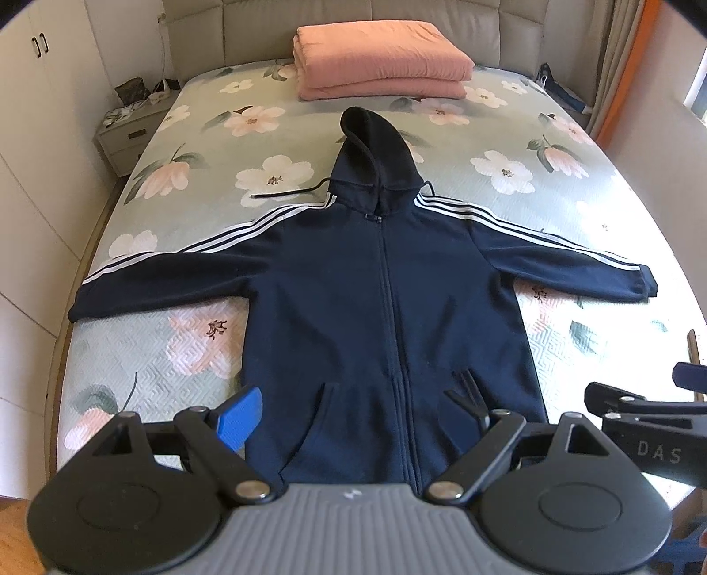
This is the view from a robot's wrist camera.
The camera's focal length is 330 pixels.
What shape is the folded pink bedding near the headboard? It is roughly rectangular with soft, rounded edges.
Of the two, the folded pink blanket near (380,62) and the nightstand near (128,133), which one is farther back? The more distant is the nightstand.
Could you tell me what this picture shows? A dark zip-up jacket with a hood is spread out on a bed with a floral cover, with robot arms in the foreground.
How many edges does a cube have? Twelve edges
